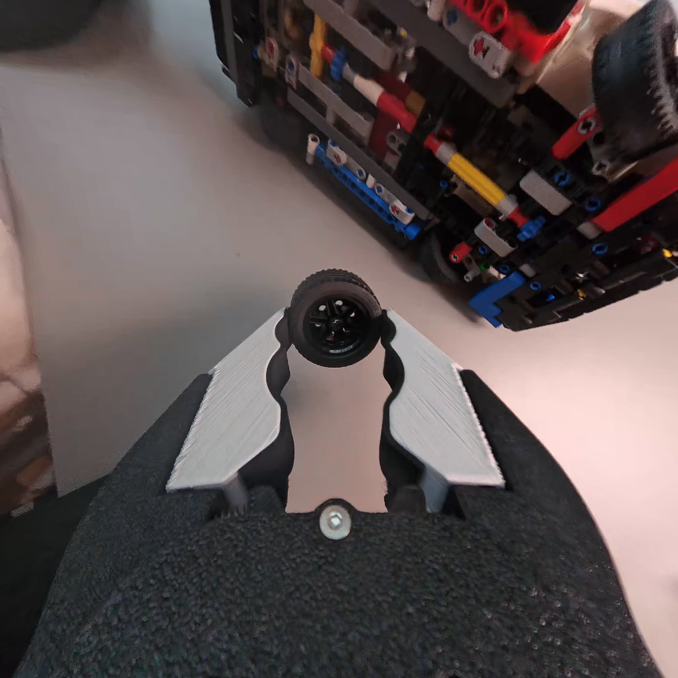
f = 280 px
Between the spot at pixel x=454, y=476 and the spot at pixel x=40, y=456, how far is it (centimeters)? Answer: 31.6
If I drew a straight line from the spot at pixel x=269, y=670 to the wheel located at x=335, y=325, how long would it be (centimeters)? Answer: 10.6
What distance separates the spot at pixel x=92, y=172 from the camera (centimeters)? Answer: 21.3
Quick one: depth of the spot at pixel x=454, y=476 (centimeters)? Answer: 6.3
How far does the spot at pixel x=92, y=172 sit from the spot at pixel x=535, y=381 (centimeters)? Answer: 35.6
